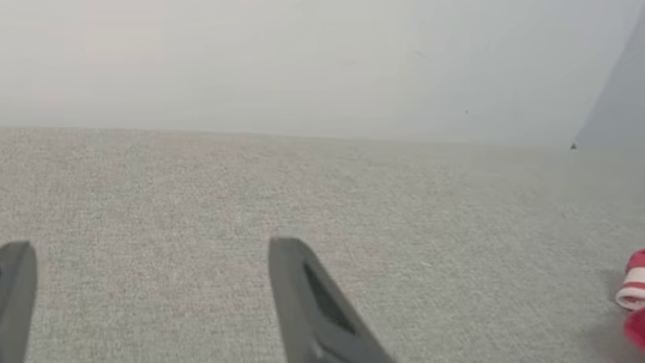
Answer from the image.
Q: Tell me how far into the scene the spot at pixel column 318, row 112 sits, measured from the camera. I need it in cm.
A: 67.5 centimetres
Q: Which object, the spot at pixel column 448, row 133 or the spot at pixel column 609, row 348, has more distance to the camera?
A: the spot at pixel column 448, row 133
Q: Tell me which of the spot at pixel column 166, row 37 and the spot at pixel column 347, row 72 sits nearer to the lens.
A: the spot at pixel column 166, row 37
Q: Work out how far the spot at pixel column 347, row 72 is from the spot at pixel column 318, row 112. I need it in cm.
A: 5.3 centimetres
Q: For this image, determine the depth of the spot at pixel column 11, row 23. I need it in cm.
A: 51.1 centimetres
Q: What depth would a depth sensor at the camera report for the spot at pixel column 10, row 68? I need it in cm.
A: 53.2 centimetres
